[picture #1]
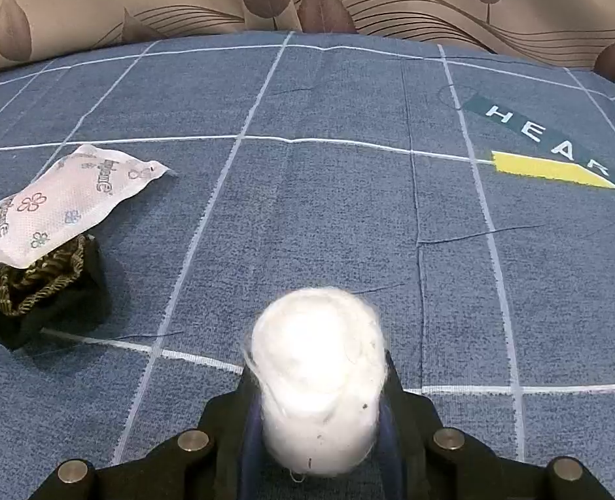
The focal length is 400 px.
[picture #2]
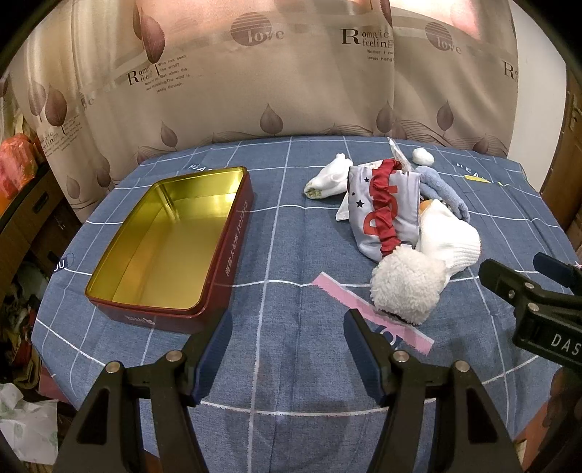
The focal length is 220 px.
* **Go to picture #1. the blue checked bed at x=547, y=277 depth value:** 14.0 cm
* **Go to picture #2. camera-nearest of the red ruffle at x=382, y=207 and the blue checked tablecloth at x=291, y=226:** the red ruffle
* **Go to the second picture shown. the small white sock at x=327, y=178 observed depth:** 29.4 cm
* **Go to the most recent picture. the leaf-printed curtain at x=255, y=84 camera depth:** 38.7 cm
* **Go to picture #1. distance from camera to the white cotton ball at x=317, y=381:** 9.4 cm
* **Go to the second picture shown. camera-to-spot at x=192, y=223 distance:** 31.0 cm
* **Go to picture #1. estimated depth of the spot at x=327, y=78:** 24.9 cm
